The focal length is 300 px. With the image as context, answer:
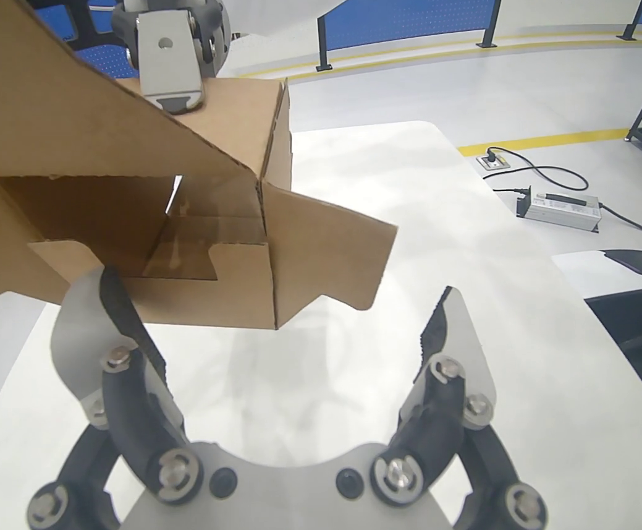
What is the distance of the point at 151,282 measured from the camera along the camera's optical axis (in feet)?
0.372

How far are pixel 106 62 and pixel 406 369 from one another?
3396 millimetres

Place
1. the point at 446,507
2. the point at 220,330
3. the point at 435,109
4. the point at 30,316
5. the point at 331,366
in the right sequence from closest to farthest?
the point at 446,507 < the point at 331,366 < the point at 220,330 < the point at 30,316 < the point at 435,109

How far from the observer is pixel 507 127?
69.79 inches

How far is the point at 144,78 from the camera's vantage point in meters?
0.097

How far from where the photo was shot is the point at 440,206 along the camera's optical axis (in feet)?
1.368

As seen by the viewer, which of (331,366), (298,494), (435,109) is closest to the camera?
(298,494)

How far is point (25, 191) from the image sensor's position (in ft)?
0.258

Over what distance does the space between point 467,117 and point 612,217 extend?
3.344 feet

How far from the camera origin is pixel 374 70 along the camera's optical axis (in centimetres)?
261.8

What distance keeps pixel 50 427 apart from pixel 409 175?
53.1 centimetres

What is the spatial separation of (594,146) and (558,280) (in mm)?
1842

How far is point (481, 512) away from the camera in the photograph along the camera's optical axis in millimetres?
66

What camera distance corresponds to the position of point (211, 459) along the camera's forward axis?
5.8 cm

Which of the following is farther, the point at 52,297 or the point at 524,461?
the point at 524,461

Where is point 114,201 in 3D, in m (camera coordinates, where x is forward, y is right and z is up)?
(0.125, -0.094, 0.029)

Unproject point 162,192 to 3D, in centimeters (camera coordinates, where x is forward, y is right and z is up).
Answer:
(16.9, -9.4, 4.4)

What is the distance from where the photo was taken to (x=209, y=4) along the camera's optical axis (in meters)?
0.135

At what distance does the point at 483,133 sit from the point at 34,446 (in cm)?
213.7

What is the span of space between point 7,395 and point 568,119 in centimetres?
255.9

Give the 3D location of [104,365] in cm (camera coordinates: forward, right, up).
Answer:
(7.0, -5.6, -2.6)

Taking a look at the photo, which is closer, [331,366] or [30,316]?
[331,366]
